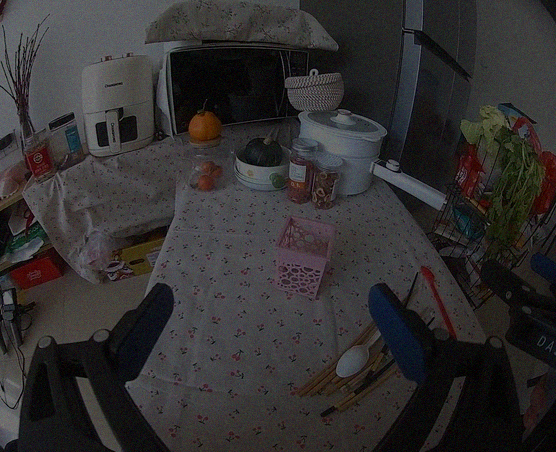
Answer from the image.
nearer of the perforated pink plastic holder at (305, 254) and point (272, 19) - the perforated pink plastic holder at (305, 254)
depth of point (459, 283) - 0.496 m
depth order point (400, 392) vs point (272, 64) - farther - point (272, 64)
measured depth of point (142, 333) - 0.072 m
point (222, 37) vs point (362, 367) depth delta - 0.194 m
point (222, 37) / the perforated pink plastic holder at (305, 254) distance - 0.573 m
